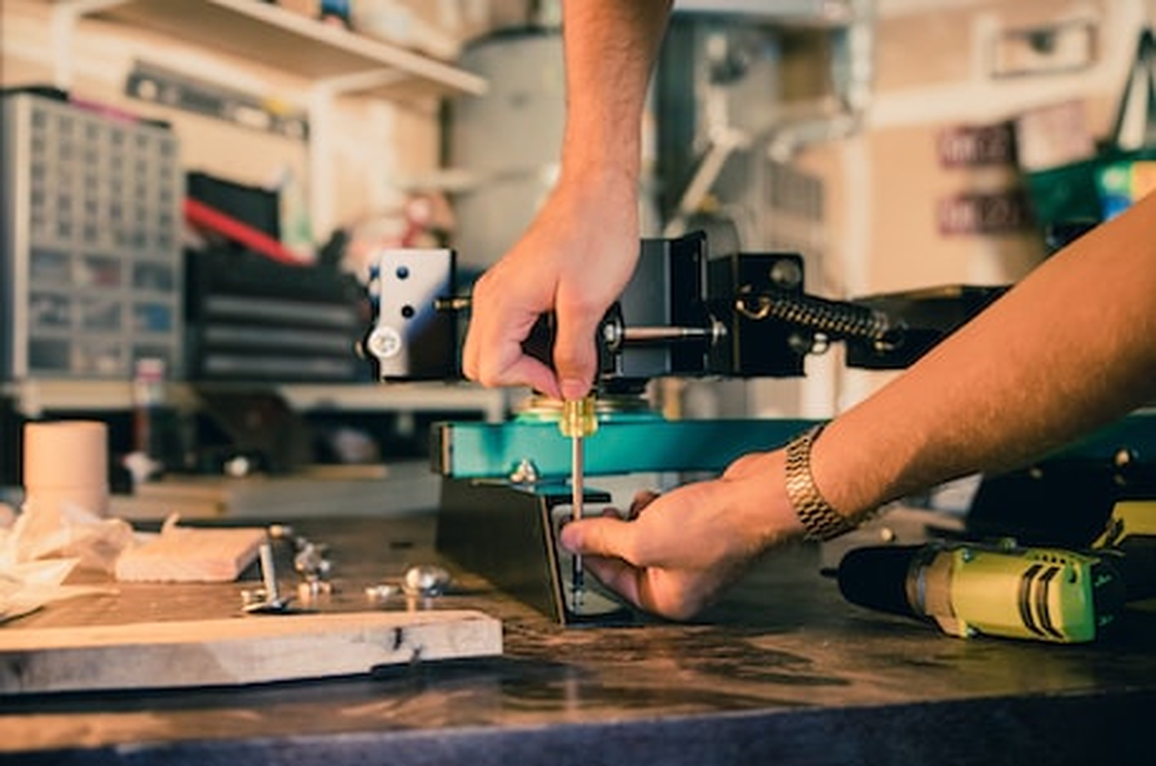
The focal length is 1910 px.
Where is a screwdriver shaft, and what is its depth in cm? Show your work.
Position in the image: (579, 433)
Endpoints: (576, 606), (579, 400)
Size in pixels = √((579 - 576)² + (606 - 400)²) = 206 px
Physical size ≈ 13.4 cm
Distance from the camera = focal length × physical size / size in pixels = 1910 × 13.4 / 206 = 124.2 cm
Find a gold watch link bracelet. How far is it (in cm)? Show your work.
Position in the image: (810, 493)
Endpoints: (795, 438), (825, 538)
Size in pixels = √((825 - 795)² + (538 - 438)²) = 104 px
Physical size ≈ 6.2 cm
Distance from the camera = focal length × physical size / size in pixels = 1910 × 6.2 / 104 = 113.9 cm
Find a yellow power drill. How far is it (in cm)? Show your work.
Position in the image: (991, 588)
Endpoints: (835, 576), (1137, 596)
Size in pixels = √((1137 - 835)² + (596 - 576)²) = 303 px
Physical size ≈ 17.7 cm
Distance from the camera = focal length × physical size / size in pixels = 1910 × 17.7 / 303 = 111.6 cm
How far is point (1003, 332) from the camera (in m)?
1.040
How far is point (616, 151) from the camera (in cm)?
131.8
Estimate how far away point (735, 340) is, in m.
1.343
